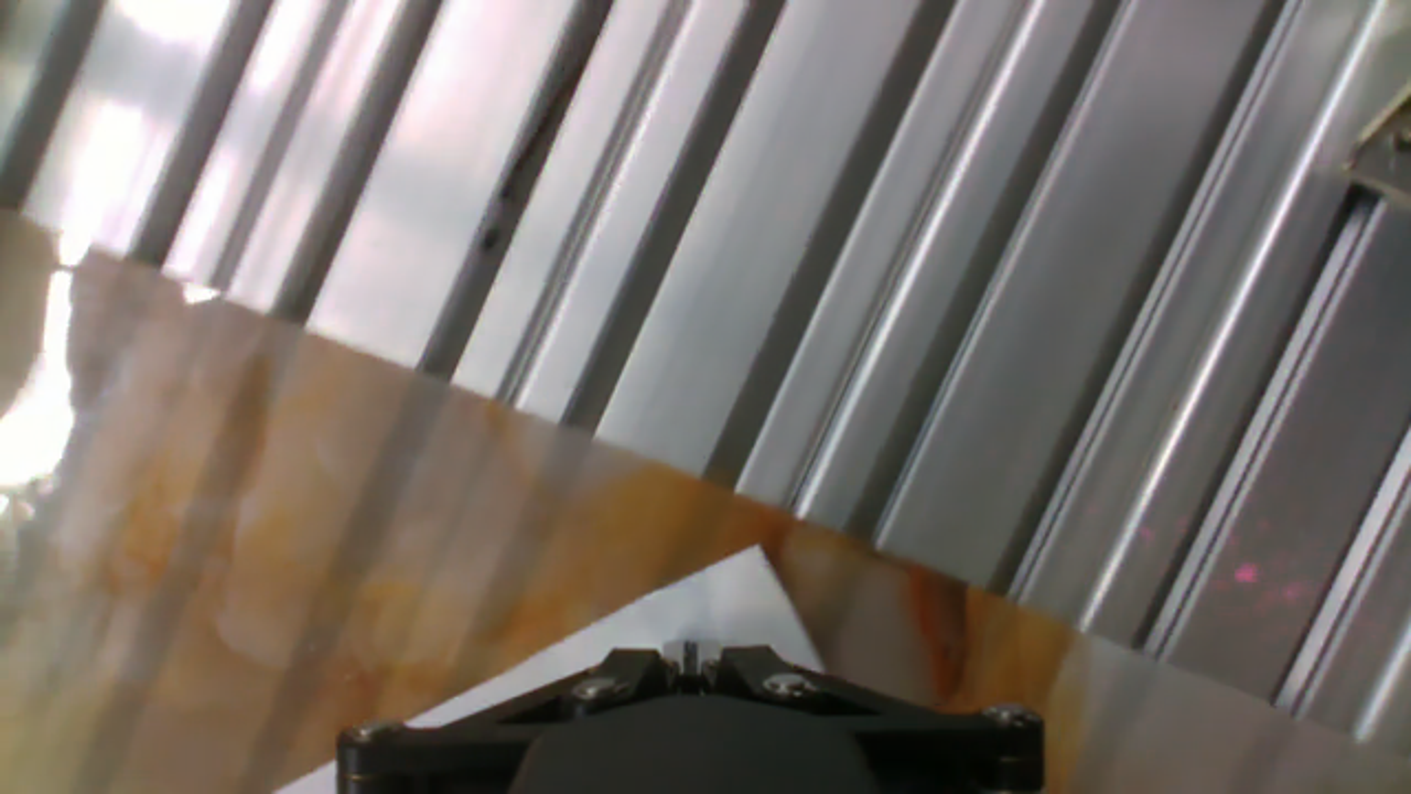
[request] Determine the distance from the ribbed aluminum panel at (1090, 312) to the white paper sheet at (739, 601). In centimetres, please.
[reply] 11.8 centimeters
